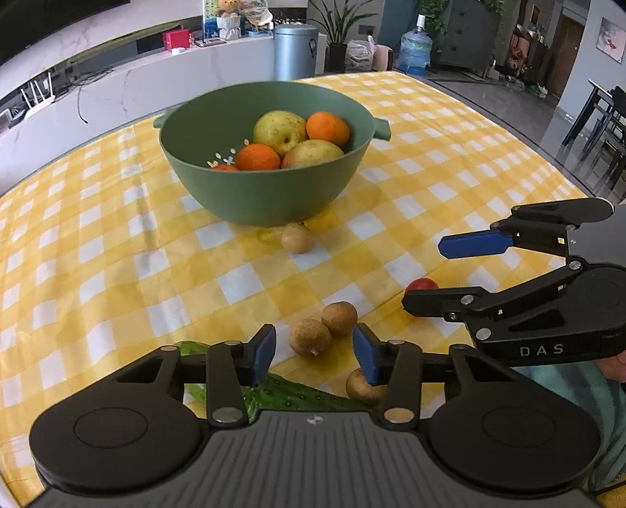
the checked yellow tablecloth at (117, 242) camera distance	0.229 m
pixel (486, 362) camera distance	0.082 m
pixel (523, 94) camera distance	2.719 m
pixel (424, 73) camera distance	2.014 m
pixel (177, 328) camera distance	0.187 m
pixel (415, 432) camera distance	0.052 m
